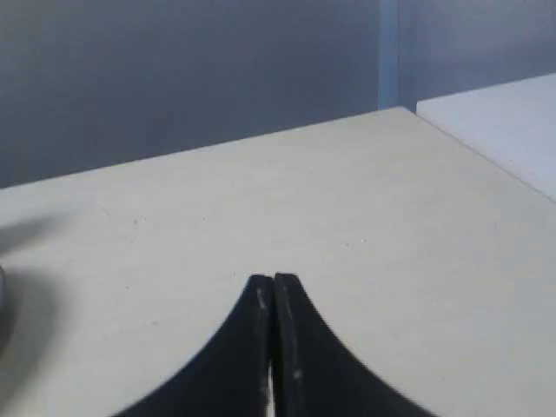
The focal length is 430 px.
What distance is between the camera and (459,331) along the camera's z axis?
32.8cm

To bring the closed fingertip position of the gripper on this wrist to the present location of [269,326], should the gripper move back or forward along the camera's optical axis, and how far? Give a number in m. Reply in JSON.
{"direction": "back", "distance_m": 0.030}

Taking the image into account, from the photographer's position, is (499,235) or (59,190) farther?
(59,190)

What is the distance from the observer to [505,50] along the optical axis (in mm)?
856

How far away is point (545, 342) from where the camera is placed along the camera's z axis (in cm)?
31.0

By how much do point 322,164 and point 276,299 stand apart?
49.4 centimetres

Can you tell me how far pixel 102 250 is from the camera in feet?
1.58

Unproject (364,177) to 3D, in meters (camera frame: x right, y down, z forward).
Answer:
(0.111, -0.015, 0.539)

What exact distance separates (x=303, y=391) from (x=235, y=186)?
507 mm

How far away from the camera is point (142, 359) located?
0.35m

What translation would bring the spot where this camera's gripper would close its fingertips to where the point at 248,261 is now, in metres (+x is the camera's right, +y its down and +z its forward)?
(-0.028, 0.041, 0.312)

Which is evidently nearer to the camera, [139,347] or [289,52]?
[139,347]

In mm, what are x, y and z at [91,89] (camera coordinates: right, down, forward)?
(-323, -175, 755)

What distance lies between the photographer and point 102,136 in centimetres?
79.2

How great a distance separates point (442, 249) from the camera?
407mm

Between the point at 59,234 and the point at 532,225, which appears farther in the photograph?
the point at 59,234

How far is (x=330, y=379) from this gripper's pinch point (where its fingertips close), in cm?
5.2

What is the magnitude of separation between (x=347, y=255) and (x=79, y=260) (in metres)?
0.29

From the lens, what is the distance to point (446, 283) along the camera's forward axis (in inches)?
14.56

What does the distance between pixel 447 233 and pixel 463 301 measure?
3.59 inches

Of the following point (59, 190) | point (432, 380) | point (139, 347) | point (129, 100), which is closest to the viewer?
point (432, 380)

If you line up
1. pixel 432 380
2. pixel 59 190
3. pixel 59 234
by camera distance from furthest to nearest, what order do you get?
pixel 59 190 > pixel 59 234 > pixel 432 380

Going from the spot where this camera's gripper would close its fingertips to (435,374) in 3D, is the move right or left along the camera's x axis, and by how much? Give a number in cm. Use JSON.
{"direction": "right", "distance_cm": 11.1}

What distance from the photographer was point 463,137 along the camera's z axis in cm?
61.9

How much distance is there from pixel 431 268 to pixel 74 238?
39.9 cm

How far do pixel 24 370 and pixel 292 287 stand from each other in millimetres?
347

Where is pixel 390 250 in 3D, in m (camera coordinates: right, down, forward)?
(0.110, 0.059, 0.415)
